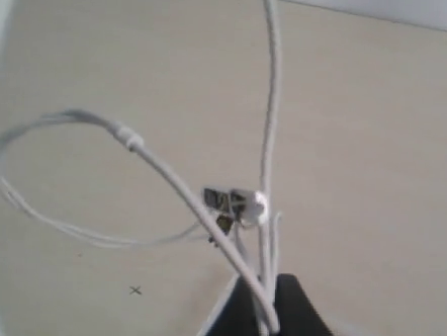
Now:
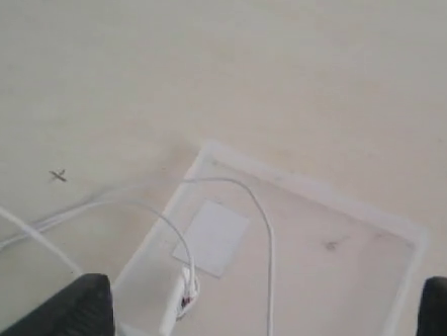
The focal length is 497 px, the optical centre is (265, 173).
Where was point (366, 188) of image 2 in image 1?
[352, 315]
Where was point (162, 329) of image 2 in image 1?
out of view
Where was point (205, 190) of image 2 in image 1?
hidden
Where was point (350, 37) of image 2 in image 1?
[349, 197]
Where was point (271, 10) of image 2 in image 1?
[293, 175]
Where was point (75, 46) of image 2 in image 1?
[155, 200]
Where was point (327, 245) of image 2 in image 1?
out of view
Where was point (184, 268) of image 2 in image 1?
out of view
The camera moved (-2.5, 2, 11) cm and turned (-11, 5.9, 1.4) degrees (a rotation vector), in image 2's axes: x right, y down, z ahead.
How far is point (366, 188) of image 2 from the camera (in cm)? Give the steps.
In image 1: (352, 315)
Lens distortion: small
Without the rotation = (352, 315) rotated by (11, -5.9, -1.4) degrees = (300, 213)
Parallax in x = 300 - 366 = -66 px
Pixels from centre = 300 - 265 = 35 px
Depth = (focal length × move right - pixels from centre × move ahead) / parallax = (497 × (-2.5) - 35 × 11) / (-66) = (-1242.5 - 385) / (-66) = -1627.5 / (-66) = 24.7 cm
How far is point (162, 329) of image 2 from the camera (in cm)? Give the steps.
In image 1: out of view, so can't triangulate
Depth ≈ 20.6 cm
